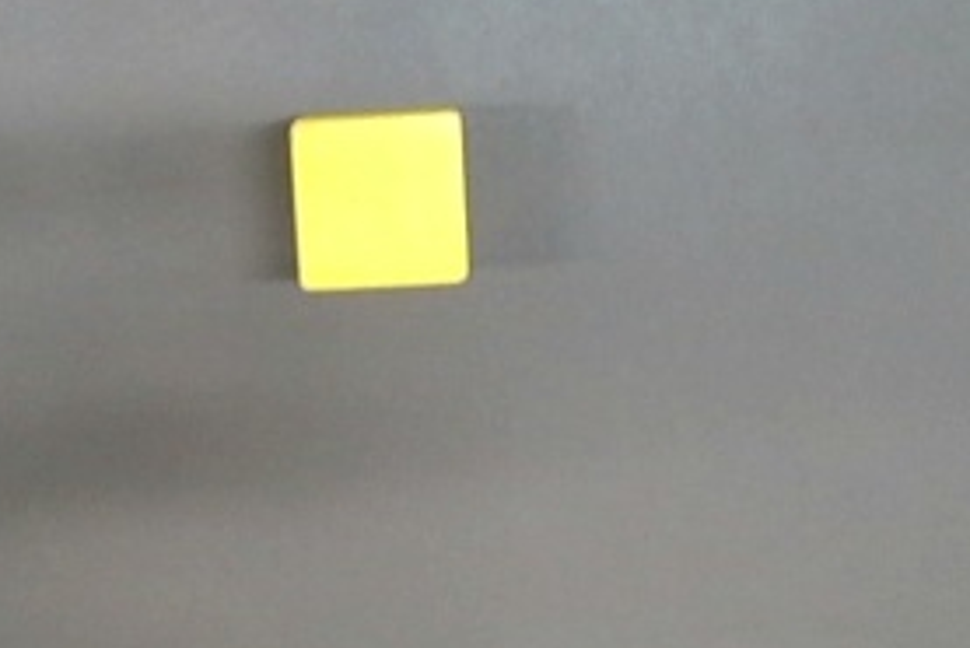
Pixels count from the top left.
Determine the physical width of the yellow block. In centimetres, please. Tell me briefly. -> Around 4.9 centimeters, I'd say.
